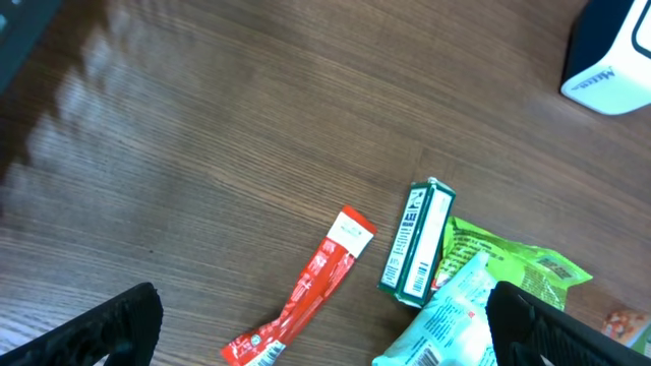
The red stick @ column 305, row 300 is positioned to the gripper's left.
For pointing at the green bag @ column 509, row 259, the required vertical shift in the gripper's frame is down.
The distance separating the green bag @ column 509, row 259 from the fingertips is 0.236 metres.
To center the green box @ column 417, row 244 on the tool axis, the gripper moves 0.070 metres right and 0.081 metres down.
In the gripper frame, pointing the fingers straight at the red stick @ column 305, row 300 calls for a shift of 0.015 metres left and 0.113 metres down.
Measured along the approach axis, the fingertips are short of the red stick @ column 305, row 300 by 0.111 metres.
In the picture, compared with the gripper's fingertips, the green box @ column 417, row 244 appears higher.
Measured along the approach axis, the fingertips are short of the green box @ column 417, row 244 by 0.136 metres.
